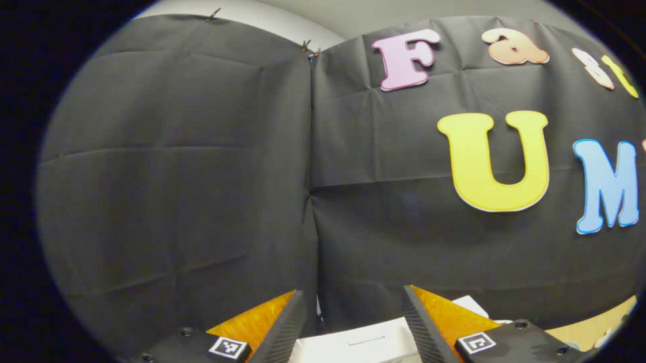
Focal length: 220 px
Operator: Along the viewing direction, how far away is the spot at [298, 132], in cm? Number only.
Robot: 89.8
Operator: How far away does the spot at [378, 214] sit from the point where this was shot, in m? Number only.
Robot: 0.696
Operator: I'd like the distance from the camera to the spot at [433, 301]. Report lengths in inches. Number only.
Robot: 4.1
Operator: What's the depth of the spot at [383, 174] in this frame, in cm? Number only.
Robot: 70.4
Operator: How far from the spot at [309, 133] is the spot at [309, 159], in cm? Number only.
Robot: 14.0
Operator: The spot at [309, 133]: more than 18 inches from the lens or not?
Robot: Yes.
